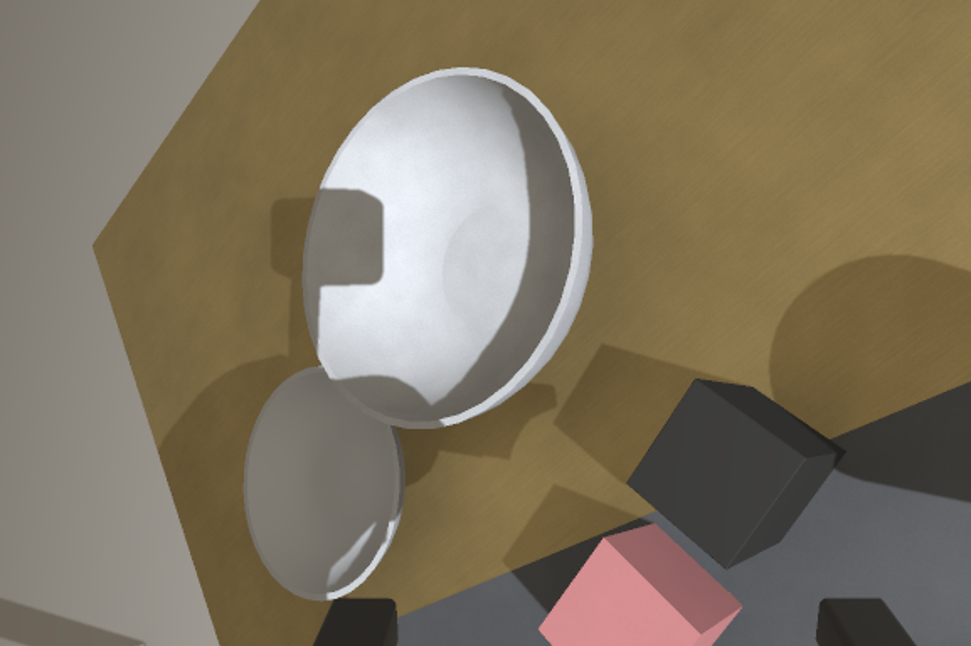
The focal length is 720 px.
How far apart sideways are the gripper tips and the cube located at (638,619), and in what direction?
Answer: Right 20 mm
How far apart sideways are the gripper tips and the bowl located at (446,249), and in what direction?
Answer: Left 55 mm
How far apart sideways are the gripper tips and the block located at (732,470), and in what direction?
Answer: Right 43 mm
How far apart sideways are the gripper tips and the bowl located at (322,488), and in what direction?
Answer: Left 122 mm
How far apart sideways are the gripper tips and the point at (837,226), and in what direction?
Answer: Right 92 mm
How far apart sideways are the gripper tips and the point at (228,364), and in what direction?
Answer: Left 197 mm
